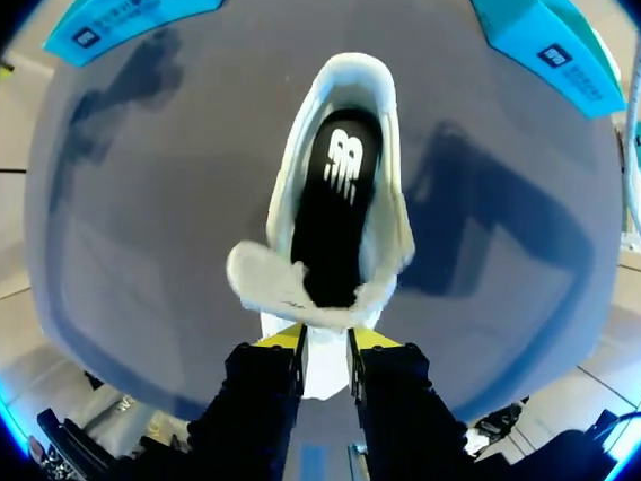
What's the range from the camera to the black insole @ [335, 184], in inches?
Approximately 7.5 in

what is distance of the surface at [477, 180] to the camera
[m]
Approximately 0.227 m

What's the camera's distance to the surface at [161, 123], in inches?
Approximately 8.4 in

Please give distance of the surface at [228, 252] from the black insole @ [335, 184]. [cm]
Approximately 12.9 cm

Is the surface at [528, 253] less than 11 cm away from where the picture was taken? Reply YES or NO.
NO

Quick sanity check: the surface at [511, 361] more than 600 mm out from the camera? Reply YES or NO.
NO

